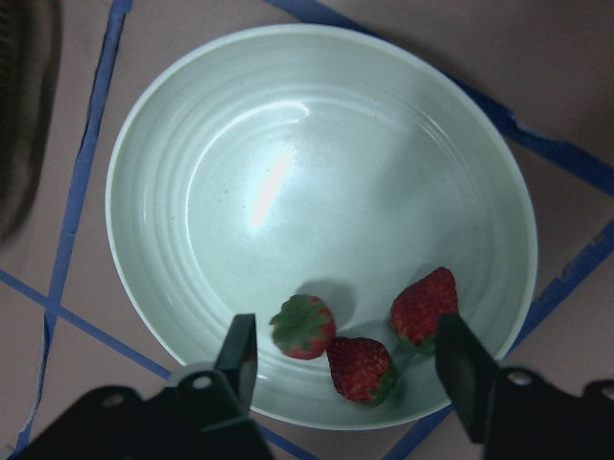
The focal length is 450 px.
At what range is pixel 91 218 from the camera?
258 millimetres

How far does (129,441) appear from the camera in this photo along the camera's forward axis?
3.76 inches

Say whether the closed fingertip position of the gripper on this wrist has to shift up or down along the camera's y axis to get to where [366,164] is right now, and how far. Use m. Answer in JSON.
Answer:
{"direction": "up", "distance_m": 0.067}

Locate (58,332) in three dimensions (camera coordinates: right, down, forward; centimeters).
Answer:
(-17.6, 7.1, 30.6)

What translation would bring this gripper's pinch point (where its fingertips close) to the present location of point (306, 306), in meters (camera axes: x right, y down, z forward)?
(-0.016, 0.001, 0.067)

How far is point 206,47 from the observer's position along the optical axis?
0.575 feet

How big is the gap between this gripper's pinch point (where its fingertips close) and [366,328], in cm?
7.5

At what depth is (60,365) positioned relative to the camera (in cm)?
32.0

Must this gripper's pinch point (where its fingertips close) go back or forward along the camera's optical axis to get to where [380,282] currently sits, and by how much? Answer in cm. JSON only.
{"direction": "forward", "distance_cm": 5.9}

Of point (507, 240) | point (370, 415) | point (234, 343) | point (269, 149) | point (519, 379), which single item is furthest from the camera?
point (370, 415)

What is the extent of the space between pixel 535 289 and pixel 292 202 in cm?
11.9

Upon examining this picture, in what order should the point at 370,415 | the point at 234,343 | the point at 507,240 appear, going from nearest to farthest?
the point at 234,343
the point at 507,240
the point at 370,415

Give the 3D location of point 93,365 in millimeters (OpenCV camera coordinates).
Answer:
(-153, 95, 310)

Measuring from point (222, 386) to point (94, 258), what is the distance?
0.655 feet

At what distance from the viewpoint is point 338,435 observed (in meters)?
0.277

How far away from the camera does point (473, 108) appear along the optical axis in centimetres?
15.6

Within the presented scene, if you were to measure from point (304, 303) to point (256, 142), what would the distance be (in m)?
0.084

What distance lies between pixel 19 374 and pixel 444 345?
0.339 meters

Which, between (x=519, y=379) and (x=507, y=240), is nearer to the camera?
(x=519, y=379)

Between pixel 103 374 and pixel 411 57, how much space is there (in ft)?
0.941

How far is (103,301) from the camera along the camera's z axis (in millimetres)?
283

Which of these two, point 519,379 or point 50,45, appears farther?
point 50,45

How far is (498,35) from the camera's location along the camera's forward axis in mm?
168

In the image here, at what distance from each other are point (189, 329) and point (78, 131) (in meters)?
0.121

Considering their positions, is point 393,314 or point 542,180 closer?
point 542,180

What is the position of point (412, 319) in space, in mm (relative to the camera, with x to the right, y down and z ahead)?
(44, 41, 203)

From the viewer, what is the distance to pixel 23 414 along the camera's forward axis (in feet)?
1.177
